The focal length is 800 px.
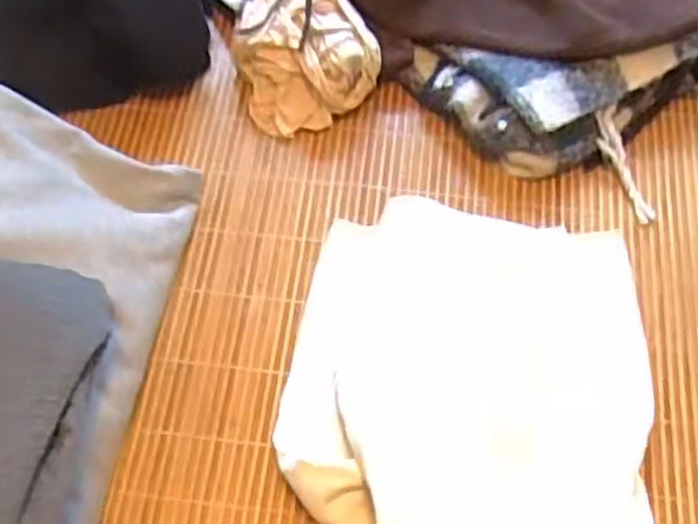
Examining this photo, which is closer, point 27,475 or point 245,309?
point 27,475

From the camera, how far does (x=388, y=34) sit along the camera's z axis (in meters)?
0.828

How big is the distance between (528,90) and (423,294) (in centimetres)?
22.7

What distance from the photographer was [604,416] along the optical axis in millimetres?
640

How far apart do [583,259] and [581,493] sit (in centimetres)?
22.0

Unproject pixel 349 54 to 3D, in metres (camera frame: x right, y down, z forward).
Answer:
(0.000, -0.195, 0.769)

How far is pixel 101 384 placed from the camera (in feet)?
2.008

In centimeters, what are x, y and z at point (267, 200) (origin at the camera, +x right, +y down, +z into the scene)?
(-7.9, -5.8, 76.8)

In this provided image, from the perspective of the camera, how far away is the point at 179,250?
719 millimetres

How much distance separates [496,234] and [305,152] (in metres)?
0.205

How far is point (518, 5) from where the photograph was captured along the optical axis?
0.834m

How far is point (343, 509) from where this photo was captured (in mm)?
568

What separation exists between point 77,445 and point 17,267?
132 mm

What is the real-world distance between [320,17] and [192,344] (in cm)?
34.4

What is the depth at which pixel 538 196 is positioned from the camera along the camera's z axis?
78.0 centimetres

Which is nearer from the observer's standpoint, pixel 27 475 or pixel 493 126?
pixel 27 475

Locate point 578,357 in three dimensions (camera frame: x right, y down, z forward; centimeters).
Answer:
(19.2, 8.1, 67.0)

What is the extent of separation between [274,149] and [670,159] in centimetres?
39.3

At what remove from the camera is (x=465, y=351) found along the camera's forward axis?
66.6 centimetres

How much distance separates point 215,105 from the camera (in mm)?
830
